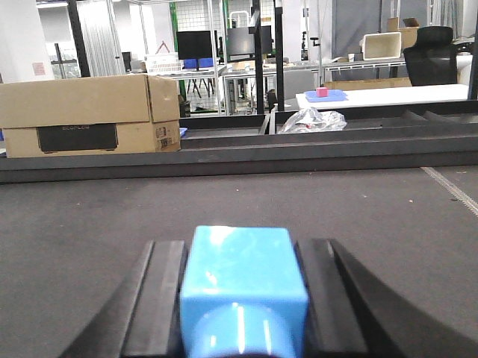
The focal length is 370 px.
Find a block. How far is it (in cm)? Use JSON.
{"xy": [243, 277], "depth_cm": 8.7}
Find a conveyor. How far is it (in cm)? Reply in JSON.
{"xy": [388, 209], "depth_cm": 75.5}
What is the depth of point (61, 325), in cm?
52.0
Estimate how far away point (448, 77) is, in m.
2.531
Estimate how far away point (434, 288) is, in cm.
52.7
